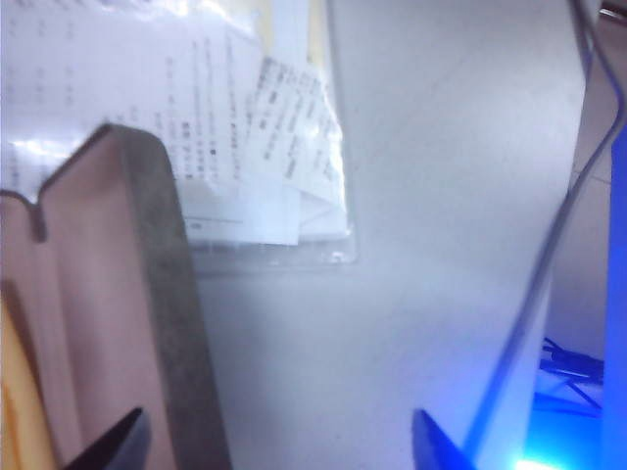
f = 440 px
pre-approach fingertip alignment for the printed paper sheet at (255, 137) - 19 millimeters to the left, then 27 millimeters up
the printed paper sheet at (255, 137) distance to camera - 181 millimeters
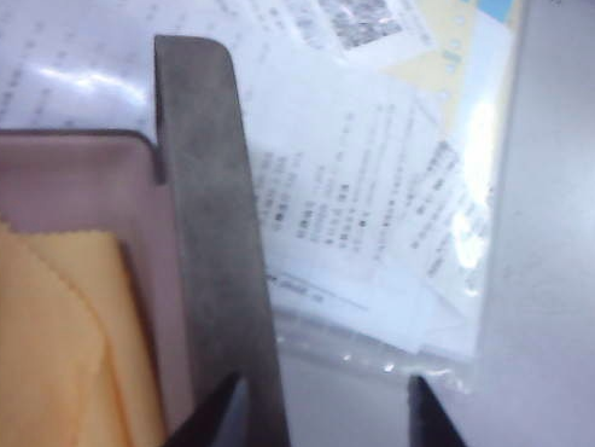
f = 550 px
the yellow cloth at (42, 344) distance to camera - 150 millimeters
